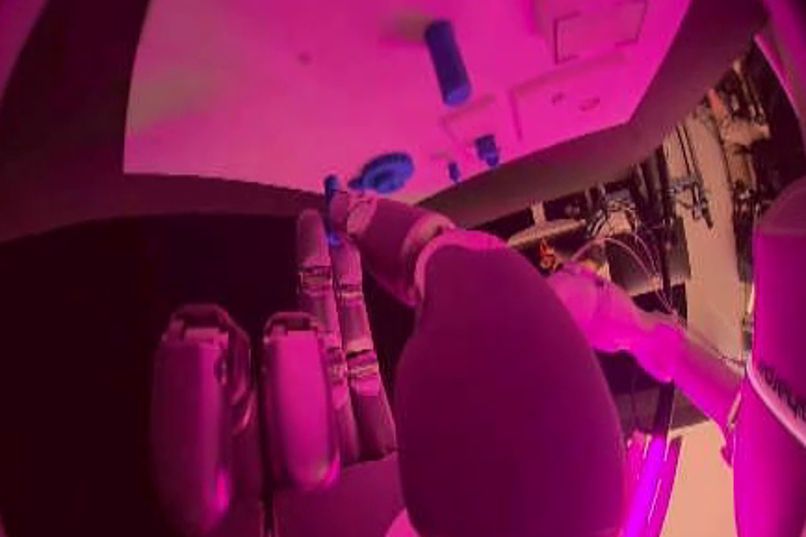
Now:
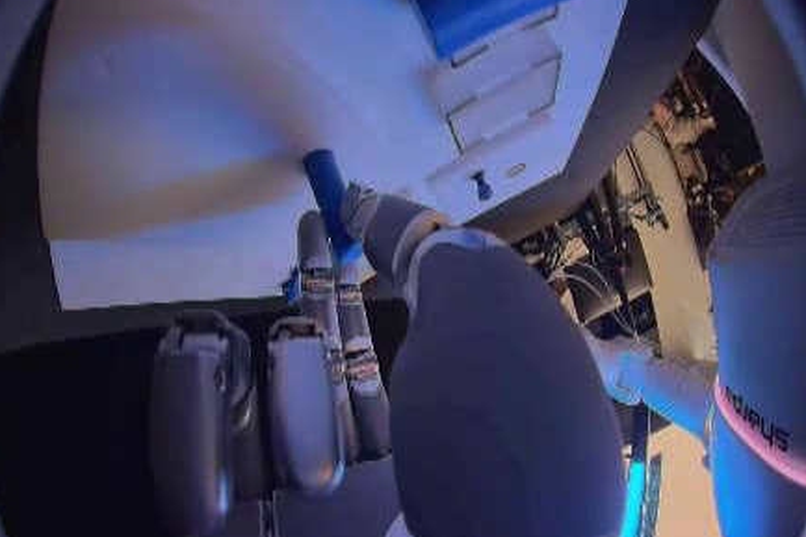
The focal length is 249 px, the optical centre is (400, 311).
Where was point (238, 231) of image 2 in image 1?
[337, 95]
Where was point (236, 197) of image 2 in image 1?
[350, 53]
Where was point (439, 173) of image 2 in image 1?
[526, 85]
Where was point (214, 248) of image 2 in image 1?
[307, 110]
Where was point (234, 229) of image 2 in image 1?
[334, 92]
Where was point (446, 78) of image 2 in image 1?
out of view
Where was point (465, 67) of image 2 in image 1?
out of view
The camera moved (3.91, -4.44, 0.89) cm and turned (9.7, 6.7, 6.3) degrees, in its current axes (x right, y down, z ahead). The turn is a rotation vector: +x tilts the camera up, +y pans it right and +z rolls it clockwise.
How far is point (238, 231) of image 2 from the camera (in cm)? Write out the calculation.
Match in image 1: (337, 95)
Lens distortion: too large to triangulate
Depth ≈ 14.9 cm
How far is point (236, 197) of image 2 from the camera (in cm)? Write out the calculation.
Match in image 1: (350, 53)
Lens distortion: too large to triangulate
Depth ≈ 12.2 cm
